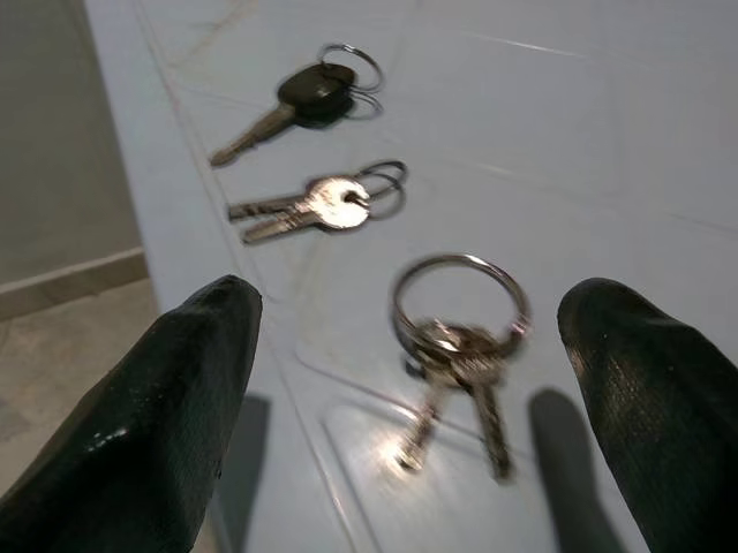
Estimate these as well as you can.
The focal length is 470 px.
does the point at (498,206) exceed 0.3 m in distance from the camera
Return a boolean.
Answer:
false
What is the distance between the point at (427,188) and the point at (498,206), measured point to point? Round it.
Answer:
0.03 m
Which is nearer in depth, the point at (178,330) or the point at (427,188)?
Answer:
the point at (178,330)
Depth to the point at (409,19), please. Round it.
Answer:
0.27 m
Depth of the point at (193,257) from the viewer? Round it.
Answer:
0.16 m
